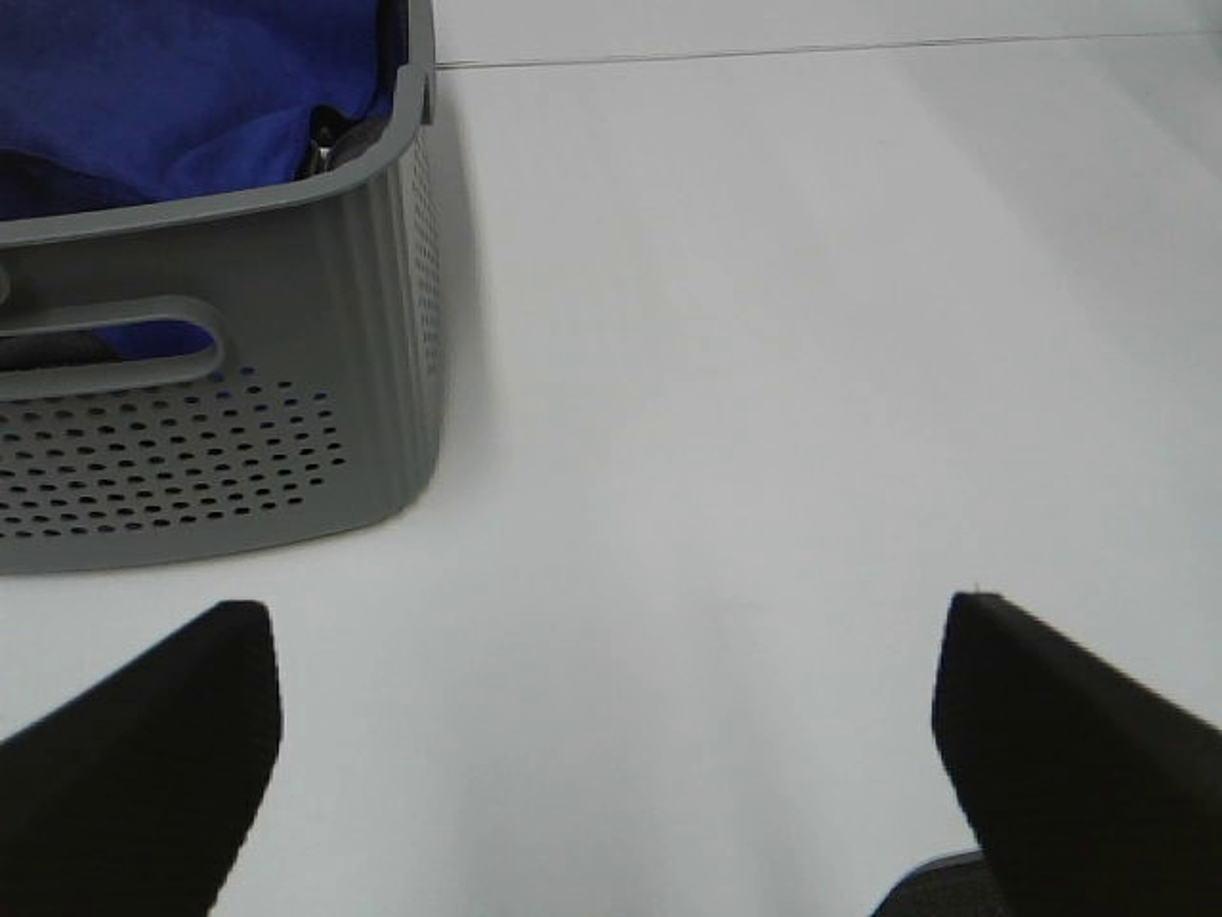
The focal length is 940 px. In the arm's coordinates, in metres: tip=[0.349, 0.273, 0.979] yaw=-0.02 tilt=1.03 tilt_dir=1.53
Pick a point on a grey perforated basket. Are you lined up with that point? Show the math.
Grey perforated basket: at (289, 440)
Spot straight below the gripper: below the image
Offset right in the image ≈ -0.109 m
Offset up in the image ≈ 0.164 m
Image right, in the arm's axes = (cos(yaw), sin(yaw)) = (cos(-0.02), sin(-0.02)) = (1.000, -0.020)
Image up, in the arm's axes = (-sin(yaw), cos(yaw)) = (0.020, 1.000)
Move = offset right × image right + offset up × image up = -0.109 × (1.000, -0.020) + 0.164 × (0.020, 1.000) = (-0.106, 0.166) m
Goal = tip + move = (0.349, 0.273) + (-0.106, 0.166) = (0.243, 0.439) m
Length of the move = √((-0.106)² + 0.166²) = 0.197 m
Lined up (within 0.02 m)? 0.197 ≥ 0.02, so no
